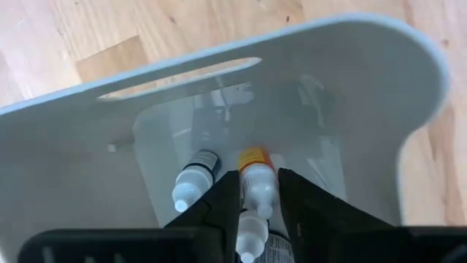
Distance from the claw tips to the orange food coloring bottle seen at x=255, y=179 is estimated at 12 millimetres.
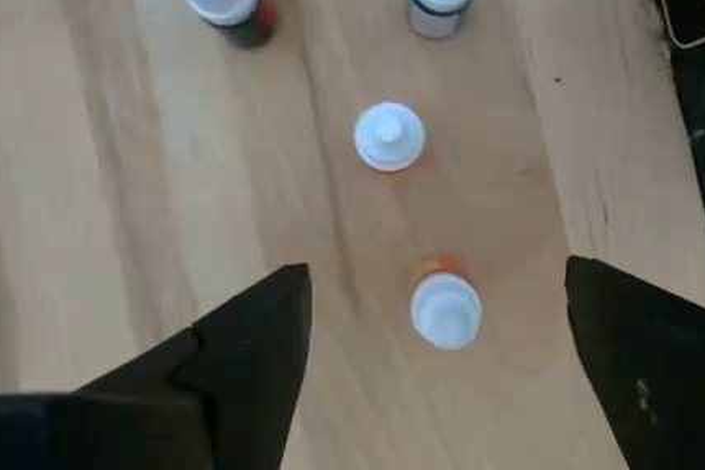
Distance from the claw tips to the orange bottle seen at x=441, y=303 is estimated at 19 millimetres.
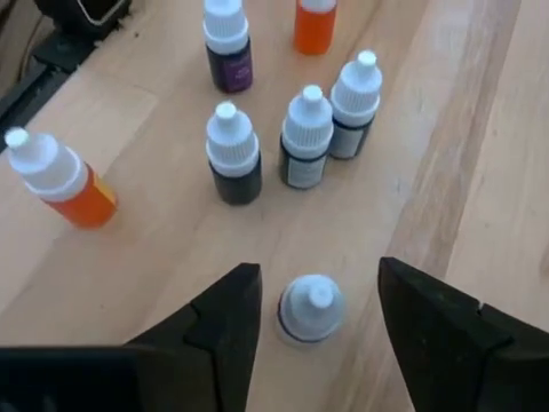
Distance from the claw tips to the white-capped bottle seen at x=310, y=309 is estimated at 17 millimetres.
